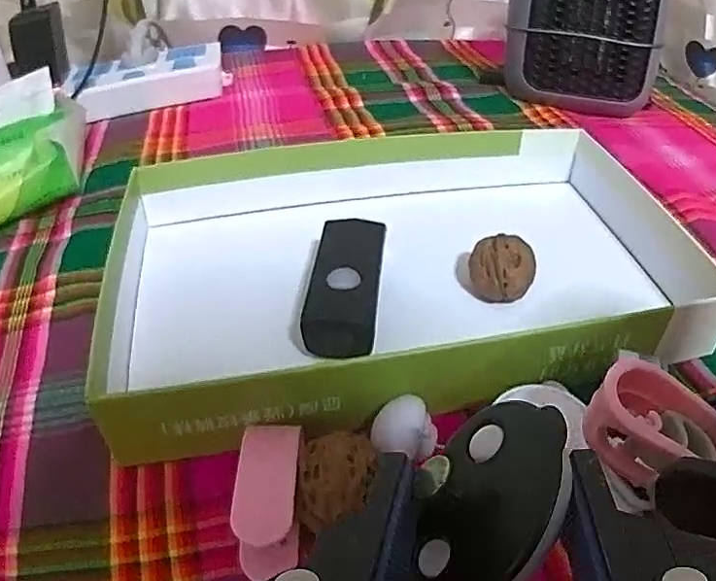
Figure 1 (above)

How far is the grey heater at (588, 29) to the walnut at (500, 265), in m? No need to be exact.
0.25

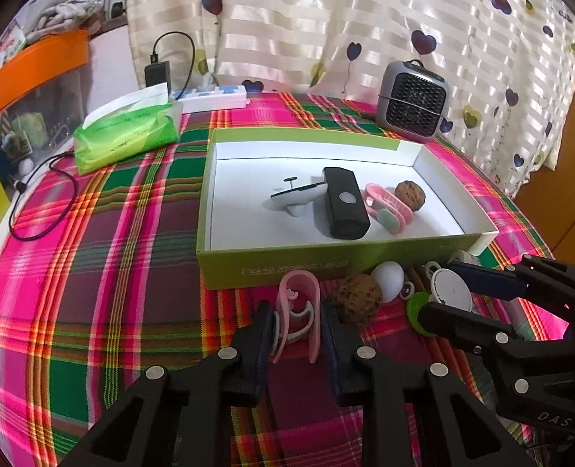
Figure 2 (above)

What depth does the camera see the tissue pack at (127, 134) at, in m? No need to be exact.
0.21

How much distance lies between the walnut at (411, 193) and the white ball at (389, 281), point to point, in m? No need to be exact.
0.11

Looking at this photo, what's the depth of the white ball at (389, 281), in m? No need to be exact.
0.13

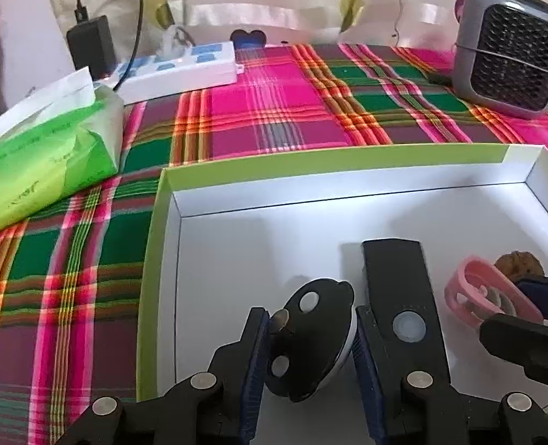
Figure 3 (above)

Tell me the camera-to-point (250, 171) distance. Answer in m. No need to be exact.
0.17

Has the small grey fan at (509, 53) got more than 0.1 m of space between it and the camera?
Yes.

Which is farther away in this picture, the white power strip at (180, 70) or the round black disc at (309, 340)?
white power strip

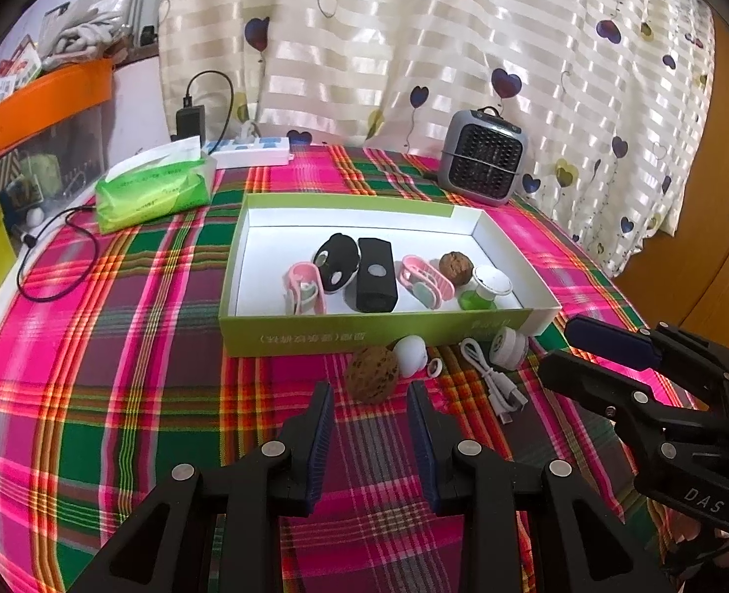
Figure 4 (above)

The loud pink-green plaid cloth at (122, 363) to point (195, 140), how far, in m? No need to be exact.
0.25

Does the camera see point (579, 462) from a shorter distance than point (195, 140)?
Yes.

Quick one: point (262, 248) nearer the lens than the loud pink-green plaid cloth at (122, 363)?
No.

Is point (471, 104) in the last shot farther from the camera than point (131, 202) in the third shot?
Yes.

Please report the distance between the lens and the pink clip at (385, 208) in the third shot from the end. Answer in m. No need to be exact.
0.18

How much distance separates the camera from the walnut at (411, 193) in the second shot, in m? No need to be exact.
0.20

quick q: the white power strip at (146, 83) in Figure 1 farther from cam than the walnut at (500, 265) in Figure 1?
Yes.

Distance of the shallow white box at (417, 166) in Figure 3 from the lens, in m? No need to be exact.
0.17

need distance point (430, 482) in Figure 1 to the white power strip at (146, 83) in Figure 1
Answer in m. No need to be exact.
0.41

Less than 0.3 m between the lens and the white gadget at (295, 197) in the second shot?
Yes.

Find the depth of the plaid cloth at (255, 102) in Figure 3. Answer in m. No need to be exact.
0.28

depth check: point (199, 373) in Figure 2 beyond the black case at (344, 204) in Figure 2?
No.

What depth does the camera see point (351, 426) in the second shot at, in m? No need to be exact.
0.09

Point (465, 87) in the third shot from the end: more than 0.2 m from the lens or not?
Yes.

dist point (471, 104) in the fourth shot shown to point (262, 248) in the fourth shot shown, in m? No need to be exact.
0.50

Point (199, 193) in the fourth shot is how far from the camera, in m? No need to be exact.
0.27

